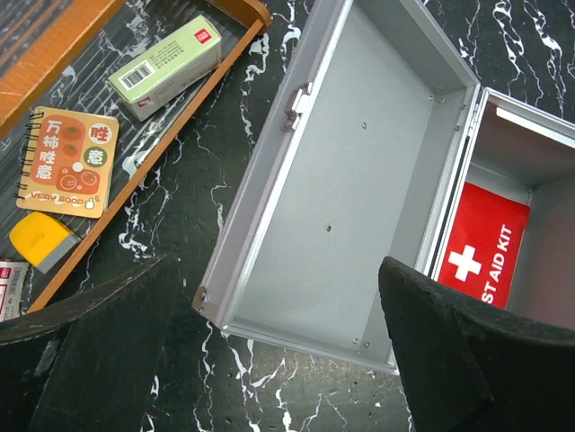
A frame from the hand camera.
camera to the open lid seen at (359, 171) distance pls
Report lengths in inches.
Roughly 10.7in from the viewpoint.

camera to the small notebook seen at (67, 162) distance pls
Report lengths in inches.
Roughly 13.8in from the viewpoint.

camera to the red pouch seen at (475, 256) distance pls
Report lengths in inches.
Roughly 14.2in from the viewpoint.

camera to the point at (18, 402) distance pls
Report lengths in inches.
Roughly 2.5in from the viewpoint.

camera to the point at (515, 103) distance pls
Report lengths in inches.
Roughly 11.9in from the viewpoint.

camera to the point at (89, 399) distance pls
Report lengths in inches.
Roughly 3.2in from the viewpoint.

